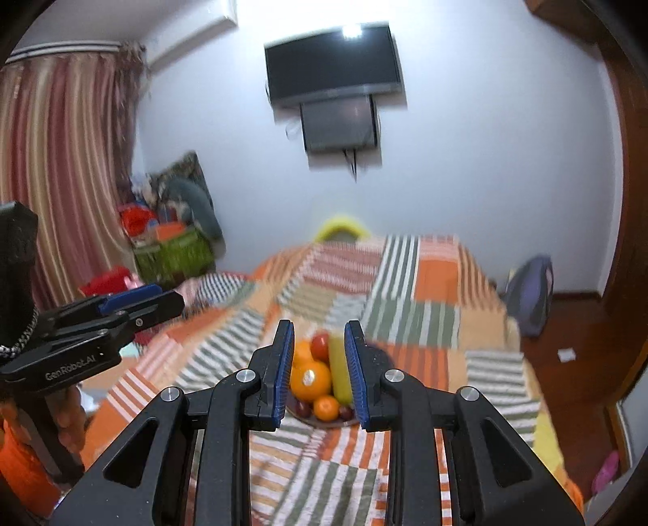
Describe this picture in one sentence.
Black gripper jaws with blue tips reach toward a dish of fruit on a bed with a colourful striped patchwork cover, in a room with pale walls and a screen mounted up high.

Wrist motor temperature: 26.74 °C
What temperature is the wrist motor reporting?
The wrist motor is reporting 26.74 °C.

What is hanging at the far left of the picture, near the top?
A striped curtain

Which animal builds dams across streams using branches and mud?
Beavers build dams across streams using branches and mud.

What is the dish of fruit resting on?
The dish of fruit is on the patchwork bed cover.

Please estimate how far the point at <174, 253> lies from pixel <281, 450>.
58.2 inches

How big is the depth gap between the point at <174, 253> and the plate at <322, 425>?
44.0 inches

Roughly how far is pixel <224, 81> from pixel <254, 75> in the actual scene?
8.9 inches

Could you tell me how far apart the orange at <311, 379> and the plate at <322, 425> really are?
2.8 inches

